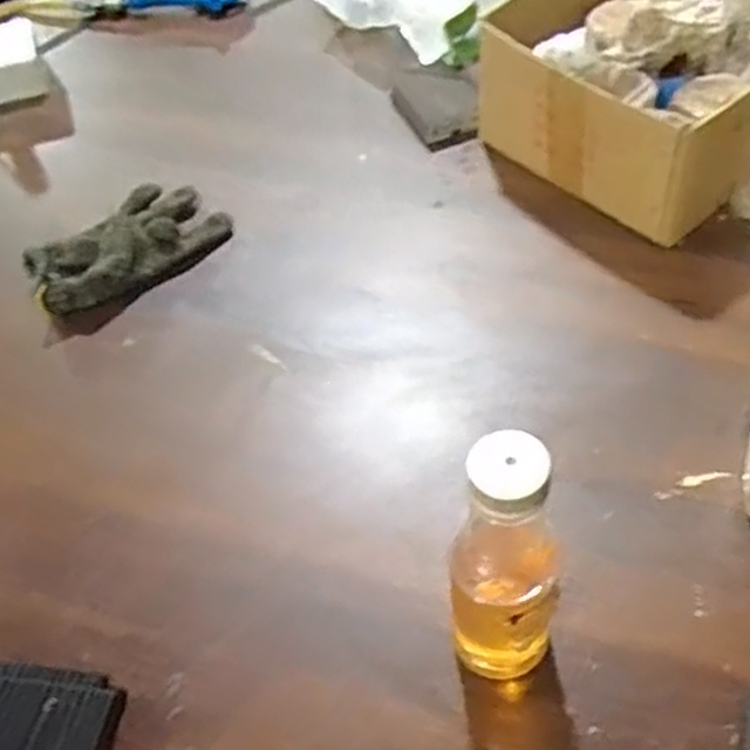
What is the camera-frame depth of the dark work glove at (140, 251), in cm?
76.6
